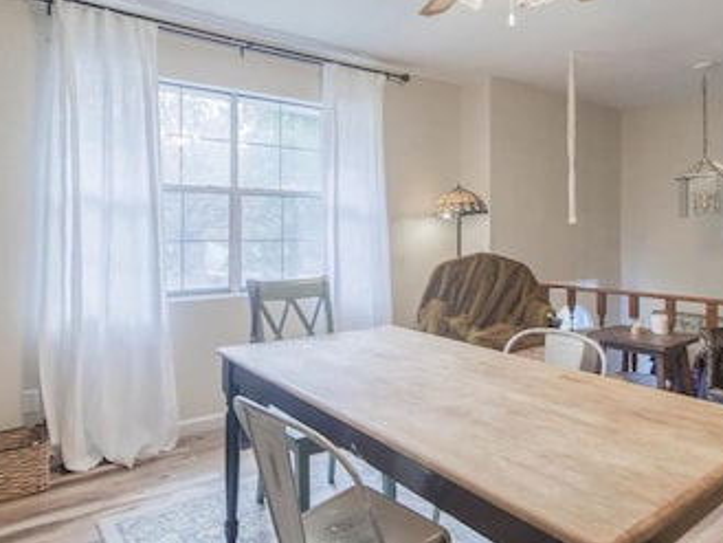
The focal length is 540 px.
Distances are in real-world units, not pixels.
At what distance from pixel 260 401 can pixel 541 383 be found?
0.92 metres

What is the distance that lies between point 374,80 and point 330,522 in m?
2.97

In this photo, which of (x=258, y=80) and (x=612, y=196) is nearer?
(x=258, y=80)

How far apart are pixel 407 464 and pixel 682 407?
0.78 meters

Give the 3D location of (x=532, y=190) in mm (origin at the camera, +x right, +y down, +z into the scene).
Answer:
(1459, -727, 4642)

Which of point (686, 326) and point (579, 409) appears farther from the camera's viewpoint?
point (686, 326)

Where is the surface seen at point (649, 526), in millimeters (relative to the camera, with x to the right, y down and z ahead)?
(464, 406, 943)

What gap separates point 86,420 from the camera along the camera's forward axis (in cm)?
269

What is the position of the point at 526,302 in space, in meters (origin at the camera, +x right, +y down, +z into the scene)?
(1.13, 0.19, 3.83)

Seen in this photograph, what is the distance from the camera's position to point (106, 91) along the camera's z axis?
2.60m

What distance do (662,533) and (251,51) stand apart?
3.07 metres

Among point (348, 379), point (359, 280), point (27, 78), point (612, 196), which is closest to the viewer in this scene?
point (348, 379)

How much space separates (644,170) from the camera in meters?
5.47

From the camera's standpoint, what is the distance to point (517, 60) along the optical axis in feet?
12.6

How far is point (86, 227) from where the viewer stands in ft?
8.56

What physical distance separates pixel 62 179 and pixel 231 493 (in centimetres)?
169

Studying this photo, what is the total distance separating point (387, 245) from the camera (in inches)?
152

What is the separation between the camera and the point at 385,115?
3894 mm

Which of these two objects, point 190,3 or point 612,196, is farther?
point 612,196

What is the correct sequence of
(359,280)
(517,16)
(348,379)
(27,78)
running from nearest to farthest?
(348,379) → (27,78) → (517,16) → (359,280)

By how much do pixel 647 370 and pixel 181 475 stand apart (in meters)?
3.25

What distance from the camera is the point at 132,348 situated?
2786 mm

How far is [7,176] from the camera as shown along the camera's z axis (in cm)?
248
